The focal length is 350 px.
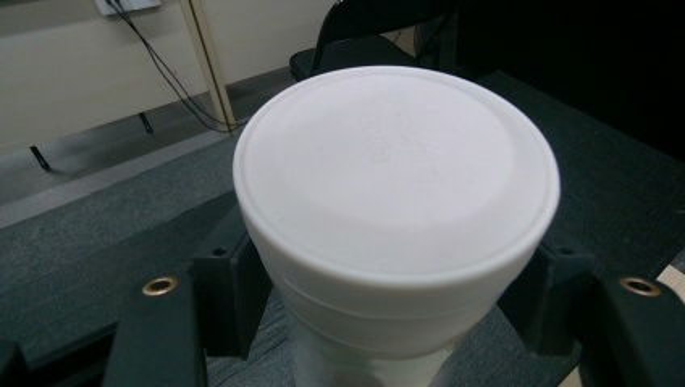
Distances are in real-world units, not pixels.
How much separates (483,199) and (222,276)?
2.16 inches

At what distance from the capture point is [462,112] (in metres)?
0.077

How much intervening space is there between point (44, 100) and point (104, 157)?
35.8 centimetres

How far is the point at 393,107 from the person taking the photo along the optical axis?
7.8 cm

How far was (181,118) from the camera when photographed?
2.047 m

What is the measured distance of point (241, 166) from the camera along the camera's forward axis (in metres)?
0.067

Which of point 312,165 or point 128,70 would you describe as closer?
point 312,165

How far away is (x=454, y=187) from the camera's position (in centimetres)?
6.3

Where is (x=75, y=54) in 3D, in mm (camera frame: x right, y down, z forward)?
(-1155, -605, 1501)

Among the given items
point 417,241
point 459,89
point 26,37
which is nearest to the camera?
point 417,241

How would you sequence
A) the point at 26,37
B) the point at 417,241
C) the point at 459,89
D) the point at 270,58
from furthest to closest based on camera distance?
1. the point at 270,58
2. the point at 26,37
3. the point at 459,89
4. the point at 417,241

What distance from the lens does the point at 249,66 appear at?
6.244ft

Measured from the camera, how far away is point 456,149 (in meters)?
0.069

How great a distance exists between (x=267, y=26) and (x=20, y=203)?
56.43 inches

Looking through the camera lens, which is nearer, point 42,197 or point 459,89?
point 459,89

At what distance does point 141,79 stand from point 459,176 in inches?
77.88

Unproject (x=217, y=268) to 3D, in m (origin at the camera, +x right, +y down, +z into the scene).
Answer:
(-0.027, 0.016, 0.074)

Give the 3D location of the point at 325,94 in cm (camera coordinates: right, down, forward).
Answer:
(-0.4, -2.3, 8.1)

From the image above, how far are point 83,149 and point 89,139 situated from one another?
3.43 inches

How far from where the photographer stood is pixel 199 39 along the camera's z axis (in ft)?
5.542

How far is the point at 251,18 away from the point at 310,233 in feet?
6.466

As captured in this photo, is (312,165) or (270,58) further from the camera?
(270,58)

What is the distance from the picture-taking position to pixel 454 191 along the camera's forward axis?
2.47 inches
